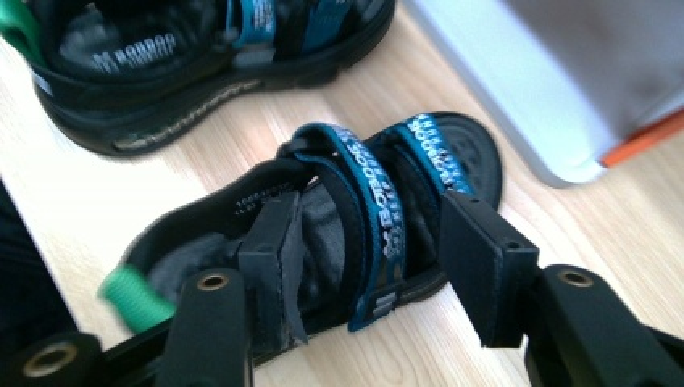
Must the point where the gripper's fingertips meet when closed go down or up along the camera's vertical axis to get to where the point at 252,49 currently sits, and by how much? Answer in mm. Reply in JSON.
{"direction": "up", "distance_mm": 78}

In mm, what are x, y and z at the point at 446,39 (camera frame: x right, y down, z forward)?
(67, -99, 224)

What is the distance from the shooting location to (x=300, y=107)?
0.207 meters

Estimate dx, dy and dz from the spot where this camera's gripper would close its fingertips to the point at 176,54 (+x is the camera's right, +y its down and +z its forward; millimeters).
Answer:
(-78, -65, 34)

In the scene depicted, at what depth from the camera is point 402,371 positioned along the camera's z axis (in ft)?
0.595

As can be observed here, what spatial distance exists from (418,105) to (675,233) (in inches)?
7.15

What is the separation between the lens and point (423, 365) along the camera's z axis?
184 millimetres

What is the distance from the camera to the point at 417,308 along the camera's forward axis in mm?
190

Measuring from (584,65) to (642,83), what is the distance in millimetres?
41

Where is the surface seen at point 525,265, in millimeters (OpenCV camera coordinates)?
(37, 14, 69)

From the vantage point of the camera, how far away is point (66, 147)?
0.606 ft

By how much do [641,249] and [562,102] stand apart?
4.05 inches

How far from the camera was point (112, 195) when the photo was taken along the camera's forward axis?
182 mm

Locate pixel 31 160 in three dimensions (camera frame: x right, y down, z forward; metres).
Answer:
(-0.161, -0.017, 0.181)

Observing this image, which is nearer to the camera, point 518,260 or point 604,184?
point 518,260

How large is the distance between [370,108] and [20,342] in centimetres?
26.0

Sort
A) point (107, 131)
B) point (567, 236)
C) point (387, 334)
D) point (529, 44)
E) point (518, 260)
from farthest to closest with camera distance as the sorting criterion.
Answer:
1. point (529, 44)
2. point (567, 236)
3. point (387, 334)
4. point (107, 131)
5. point (518, 260)

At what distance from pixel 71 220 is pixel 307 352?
0.452 ft

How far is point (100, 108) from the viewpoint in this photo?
0.479 ft

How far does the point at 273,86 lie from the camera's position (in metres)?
0.199

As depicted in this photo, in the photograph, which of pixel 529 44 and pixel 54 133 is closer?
pixel 54 133

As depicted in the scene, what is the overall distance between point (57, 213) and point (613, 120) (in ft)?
1.076

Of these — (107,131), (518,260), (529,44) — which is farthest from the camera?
(529,44)

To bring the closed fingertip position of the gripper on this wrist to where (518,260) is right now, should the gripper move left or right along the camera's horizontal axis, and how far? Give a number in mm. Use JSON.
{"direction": "right", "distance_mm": 26}

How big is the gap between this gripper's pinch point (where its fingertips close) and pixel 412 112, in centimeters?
12.3

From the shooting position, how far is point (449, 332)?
0.620ft

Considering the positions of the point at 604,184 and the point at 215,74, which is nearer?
the point at 215,74
